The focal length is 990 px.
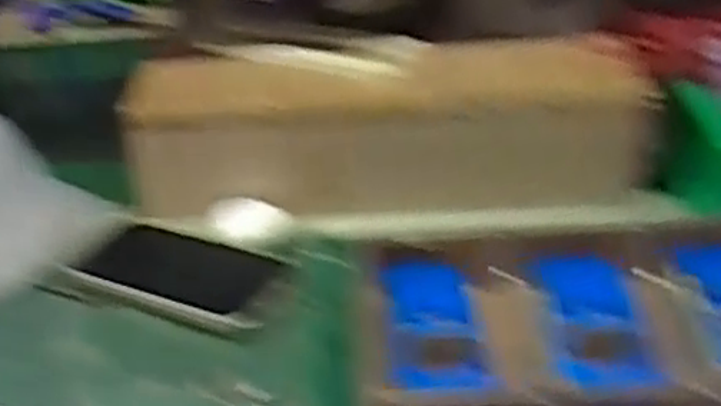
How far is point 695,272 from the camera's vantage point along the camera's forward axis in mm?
634

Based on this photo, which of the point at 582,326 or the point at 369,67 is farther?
the point at 369,67

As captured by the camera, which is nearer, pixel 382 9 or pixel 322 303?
pixel 322 303

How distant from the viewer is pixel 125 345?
0.605 metres

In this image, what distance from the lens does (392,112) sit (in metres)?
0.696

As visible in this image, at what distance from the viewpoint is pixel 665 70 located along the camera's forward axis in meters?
0.744

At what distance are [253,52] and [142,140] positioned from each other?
0.396 ft

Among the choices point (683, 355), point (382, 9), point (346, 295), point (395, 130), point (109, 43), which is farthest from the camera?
point (109, 43)

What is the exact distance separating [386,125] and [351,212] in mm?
81

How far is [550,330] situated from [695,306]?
0.086 m

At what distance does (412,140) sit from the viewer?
71.4 centimetres

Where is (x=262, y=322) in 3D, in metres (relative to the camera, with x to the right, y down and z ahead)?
(-0.061, 0.074, 0.614)

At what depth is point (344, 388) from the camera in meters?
0.562

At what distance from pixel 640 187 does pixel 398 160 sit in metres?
0.172

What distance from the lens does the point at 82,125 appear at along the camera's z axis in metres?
1.126

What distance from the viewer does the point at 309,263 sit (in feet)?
2.172

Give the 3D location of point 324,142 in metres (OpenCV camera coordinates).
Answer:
(-0.027, -0.043, 0.718)

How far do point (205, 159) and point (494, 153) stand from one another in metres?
0.206

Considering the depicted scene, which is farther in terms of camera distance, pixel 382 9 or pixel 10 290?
pixel 382 9

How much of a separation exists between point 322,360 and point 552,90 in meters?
0.258

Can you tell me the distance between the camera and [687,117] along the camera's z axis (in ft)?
2.314

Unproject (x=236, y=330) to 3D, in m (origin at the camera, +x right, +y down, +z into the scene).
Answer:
(-0.076, 0.079, 0.609)

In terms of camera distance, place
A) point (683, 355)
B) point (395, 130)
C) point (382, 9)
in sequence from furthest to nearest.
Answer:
point (382, 9), point (395, 130), point (683, 355)
